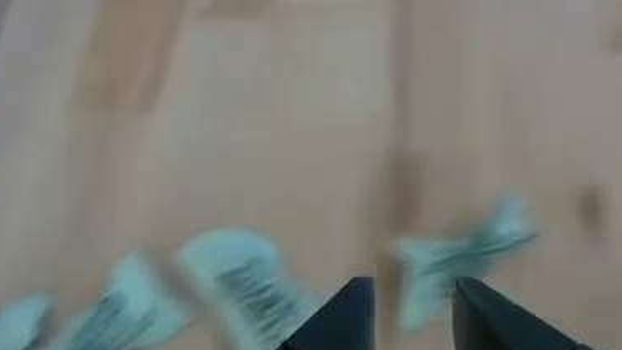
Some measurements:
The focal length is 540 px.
As seen in the photo, which lies farther from the camera: point (x=267, y=306) or point (x=301, y=5)? Point (x=301, y=5).
How far off is point (x=155, y=252) from whoever took this picture, in inches? About 8in.
What's the depth to point (x=85, y=5), in inches? About 11in.
What depth would a depth sensor at the camera report for point (x=447, y=324), in inches? About 7in.
Give an estimate of the distance between point (x=315, y=319) and point (x=301, y=5). (in inches) About 7in.
